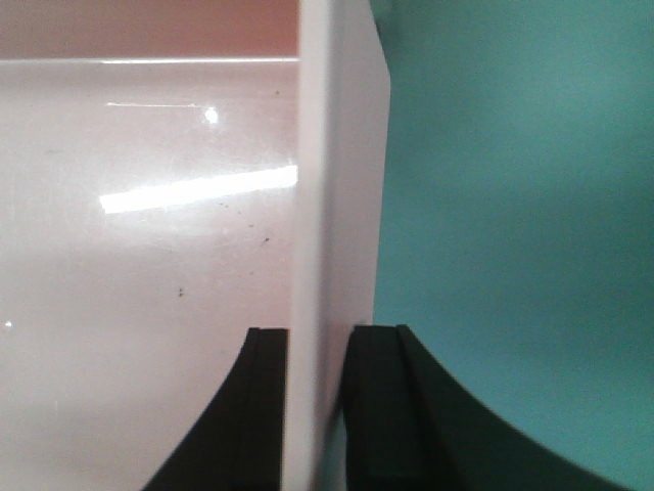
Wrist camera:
Taking depth into account, what's the distance between point (x=117, y=305) and point (x=329, y=77)? (Unit: cm) Answer: 14.3
What distance is point (x=115, y=135) from the camera at? (Unit: cm) Answer: 19.4
From where this photo was taken, how far away is point (x=298, y=174)? (Unit: cm) Answer: 8.9
What's the depth to point (x=294, y=291)? (Unit: cm) Answer: 8.7
Estimate depth: point (x=117, y=305). (Unit: cm) Answer: 19.4
